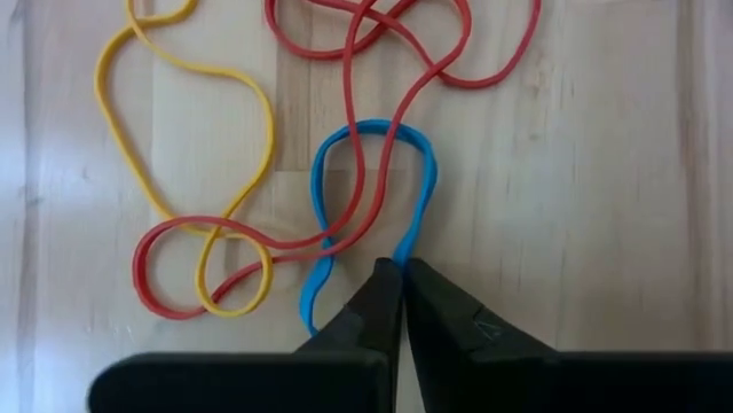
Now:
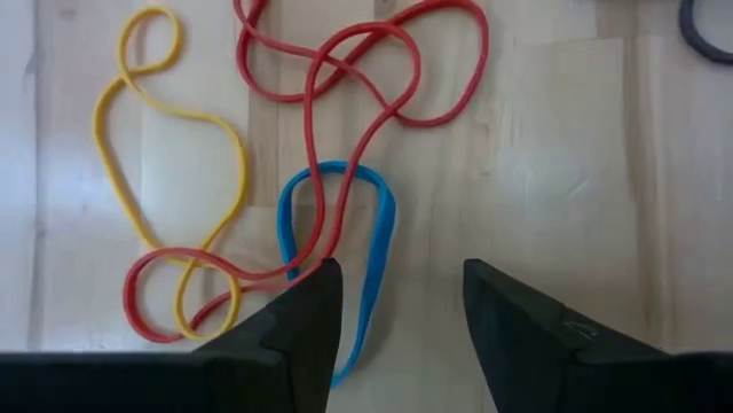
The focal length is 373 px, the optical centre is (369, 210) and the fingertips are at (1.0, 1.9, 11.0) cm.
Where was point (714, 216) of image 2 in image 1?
out of view
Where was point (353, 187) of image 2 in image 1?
[394, 152]
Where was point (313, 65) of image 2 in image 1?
[354, 20]
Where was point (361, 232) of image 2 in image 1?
[401, 198]
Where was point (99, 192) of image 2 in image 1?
[102, 157]
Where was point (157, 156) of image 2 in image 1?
[171, 116]
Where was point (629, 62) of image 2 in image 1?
[683, 24]
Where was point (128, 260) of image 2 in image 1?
[138, 231]
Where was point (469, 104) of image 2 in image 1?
[518, 66]
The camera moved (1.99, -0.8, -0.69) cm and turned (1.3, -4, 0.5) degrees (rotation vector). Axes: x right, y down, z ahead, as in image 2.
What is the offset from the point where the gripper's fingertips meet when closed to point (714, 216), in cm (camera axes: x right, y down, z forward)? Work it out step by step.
Same point in image 1: out of view, so can't triangulate
Depth by eye ≈ 9.6 cm
Right of the camera ≈ 9.0 cm
Down from the camera ≈ 0.2 cm
Offset = (right, down, depth) − fingertips = (9.0, 0.2, 9.6) − (1.0, 1.9, 11.0) = (8.0, -1.7, -1.4) cm
Would closing now pinch that exact spot? no
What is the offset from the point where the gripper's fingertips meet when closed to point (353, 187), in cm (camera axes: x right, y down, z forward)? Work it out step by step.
Same point in image 1: (394, 152)
Lens distortion: small
With the camera's turn undone = (394, 152) rotated by (-1.3, 4, -0.5) degrees = (420, 160)
Parallax in x = 420 − 353 = 67 px
Pixels from centre = 420 − 369 = 51 px
Depth = (focal length × move right − pixels from centre × move ahead) / parallax = (373 × 1.99 − 51 × (-0.69)) / 67 = (742.27 − (-35.19)) / 67 = 777.46 / 67 = 11.6 cm
Right of the camera = (x − centre x) × depth / focal length = (353 − 369) × 11.6 / 373 = -0.5 cm
Down from the camera = (y − centre y) × depth / focal length = (187 − 210) × 11.6 / 373 = -0.7 cm
Offset = (right, down, depth) − fingertips = (-0.5, -0.7, 11.6) − (1.0, 1.9, 11.0) = (-1.5, -2.6, 0.6) cm
Would closing now pinch that exact spot? no
